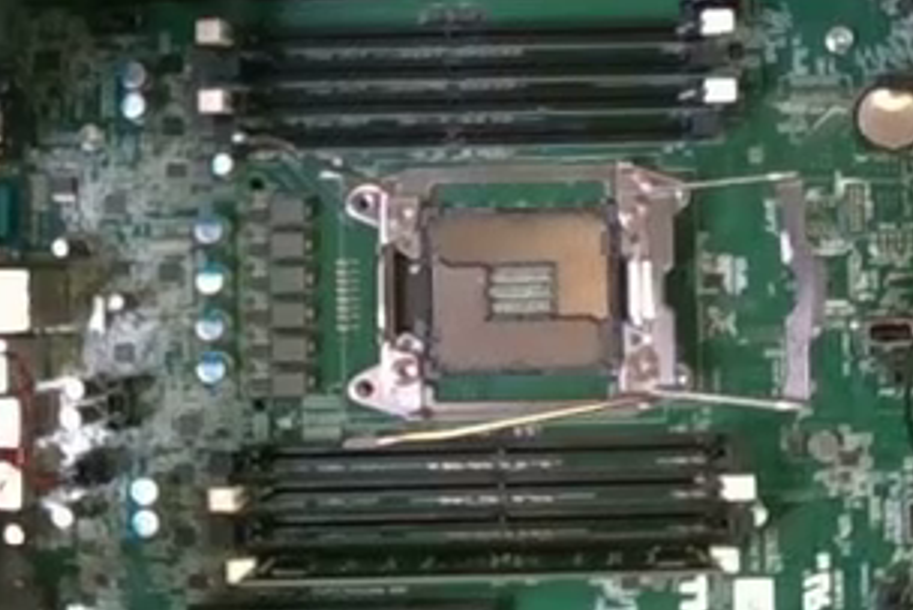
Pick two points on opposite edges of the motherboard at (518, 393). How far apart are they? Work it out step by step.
True span ≈ 26.3 cm
Endpoints: (32, 442), (902, 355)
Span in the image = √((902 - 32)² + (442 - 355)²) = 874 px
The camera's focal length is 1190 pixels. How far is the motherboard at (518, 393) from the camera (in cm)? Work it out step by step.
Distance = focal length · true span / span in the image = 1190 · 26.3 / 874 = 35.8 cm
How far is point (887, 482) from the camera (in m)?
0.354
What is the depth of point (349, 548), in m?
0.353
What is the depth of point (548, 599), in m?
0.353
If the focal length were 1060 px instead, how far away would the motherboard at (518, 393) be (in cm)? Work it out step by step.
Distance = focal length · true span / span in the image = 1060 · 26.3 / 874 = 31.9 cm
